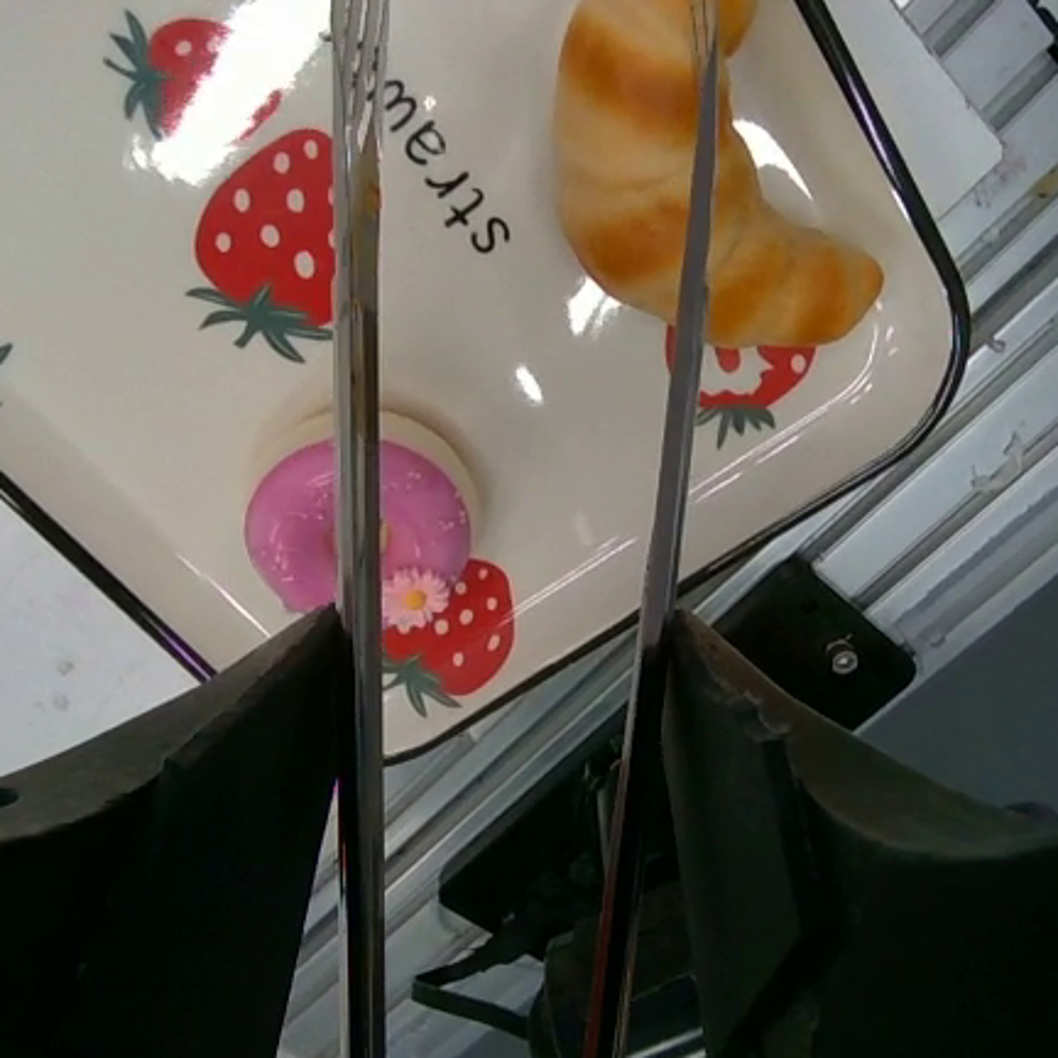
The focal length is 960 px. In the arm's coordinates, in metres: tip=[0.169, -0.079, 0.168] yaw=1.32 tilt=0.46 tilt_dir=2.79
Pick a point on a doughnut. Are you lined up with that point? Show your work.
Doughnut: pixel (427, 488)
Going straight down, the gripper lands at: (500, 366)
Offset right in the picture: about -0.021 m
Offset up in the picture: about -0.026 m
Picture right, in the arm's axes = (cos(yaw), sin(yaw)) = (cos(1.32), sin(1.32)) = (0.248, 0.969)
Picture up, in the arm's axes = (-sin(yaw), cos(yaw)) = (-0.969, 0.248)
Move = offset right * picture right + offset up * picture up = -0.021 * (0.248, 0.969) + (-0.026) * (-0.969, 0.248) = (0.020, -0.027) m
Target = tip + move = (0.169, -0.079) + (0.020, -0.027) = (0.189, -0.106) m
Distance to move = sqrt(0.020^2 + (-0.027)^2) = 0.034 m
Lined up (within 0.02 m)? 0.034 >= 0.02, so no
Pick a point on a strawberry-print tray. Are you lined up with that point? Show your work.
Strawberry-print tray: pixel (45, 150)
Going straight down, the gripper lands at: (500, 366)
Offset right in the picture: about -0.122 m
Offset up in the picture: about 0.063 m
Picture right, in the arm's axes = (cos(yaw), sin(yaw)) = (cos(1.32), sin(1.32)) = (0.248, 0.969)
Picture up, in the arm's axes = (-sin(yaw), cos(yaw)) = (-0.969, 0.248)
Move = offset right * picture right + offset up * picture up = -0.122 * (0.248, 0.969) + 0.063 * (-0.969, 0.248) = (-0.091, -0.103) m
Target = tip + move = (0.169, -0.079) + (-0.091, -0.103) = (0.078, -0.182) m
Distance to move = sqrt((-0.091)^2 + (-0.103)^2) = 0.137 m
Lined up (within 0.02 m)? 0.137 >= 0.02, so no
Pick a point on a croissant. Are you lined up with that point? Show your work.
Croissant: pixel (792, 285)
Going straight down, the gripper lands at: (500, 366)
Offset right in the picture: about 0.077 m
Offset up in the picture: about 0.031 m
Picture right, in the arm's axes = (cos(yaw), sin(yaw)) = (cos(1.32), sin(1.32)) = (0.248, 0.969)
Picture up, in the arm's axes = (-sin(yaw), cos(yaw)) = (-0.969, 0.248)
Move = offset right * picture right + offset up * picture up = 0.077 * (0.248, 0.969) + 0.031 * (-0.969, 0.248) = (-0.011, 0.082) m
Target = tip + move = (0.169, -0.079) + (-0.011, 0.082) = (0.158, 0.003) m
Distance to move = sqrt((-0.011)^2 + 0.082^2) = 0.083 m
Lined up (within 0.02 m)? 0.083 >= 0.02, so no
